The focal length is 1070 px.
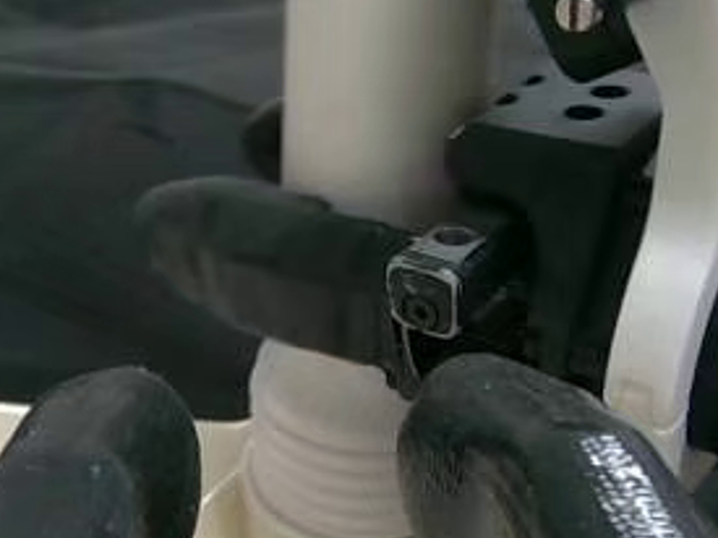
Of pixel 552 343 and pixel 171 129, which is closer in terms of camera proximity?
pixel 552 343

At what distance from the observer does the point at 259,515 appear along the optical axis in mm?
231

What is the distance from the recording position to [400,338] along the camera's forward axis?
0.165 m

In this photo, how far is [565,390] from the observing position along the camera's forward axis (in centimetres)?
8.5

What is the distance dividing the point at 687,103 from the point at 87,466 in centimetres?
9.8

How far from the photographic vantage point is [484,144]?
16.6 cm

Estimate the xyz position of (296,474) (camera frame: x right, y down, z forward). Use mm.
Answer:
(-13, 42, 218)

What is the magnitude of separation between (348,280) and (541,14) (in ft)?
0.160

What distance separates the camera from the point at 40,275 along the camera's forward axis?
350mm

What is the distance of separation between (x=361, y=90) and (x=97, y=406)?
4.14 inches

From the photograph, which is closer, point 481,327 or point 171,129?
point 481,327

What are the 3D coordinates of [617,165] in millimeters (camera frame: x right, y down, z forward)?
(34, -14, 153)

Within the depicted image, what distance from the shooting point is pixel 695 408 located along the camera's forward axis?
0.155 metres

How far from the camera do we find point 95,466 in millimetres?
73

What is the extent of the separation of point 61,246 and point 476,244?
0.777 feet

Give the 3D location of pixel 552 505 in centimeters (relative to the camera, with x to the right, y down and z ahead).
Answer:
(1.2, 1.5, 7.0)

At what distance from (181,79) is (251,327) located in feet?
1.005

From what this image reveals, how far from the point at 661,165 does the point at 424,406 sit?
6.6cm

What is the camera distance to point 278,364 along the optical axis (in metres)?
0.214

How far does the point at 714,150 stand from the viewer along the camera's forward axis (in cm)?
14.3
